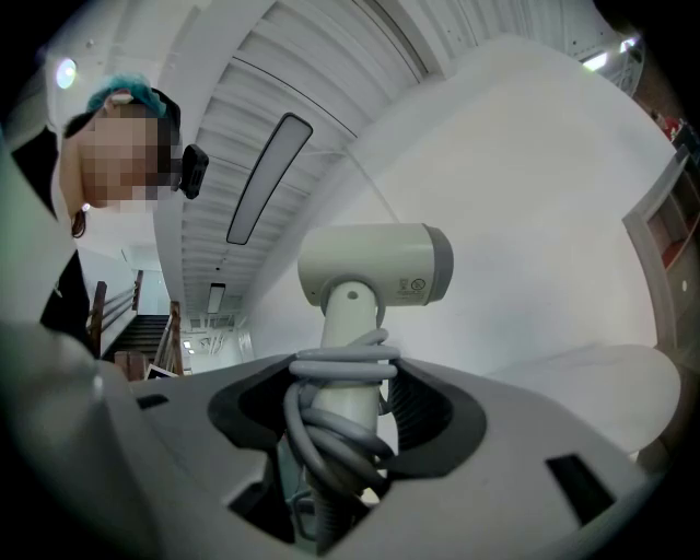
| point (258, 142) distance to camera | 1027 mm |
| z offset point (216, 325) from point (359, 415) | 4102 mm |
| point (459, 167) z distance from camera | 694 mm |
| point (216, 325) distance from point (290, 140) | 5579 mm |
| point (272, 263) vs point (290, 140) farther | Point (272, 263) |
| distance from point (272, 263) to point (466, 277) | 2323 mm |
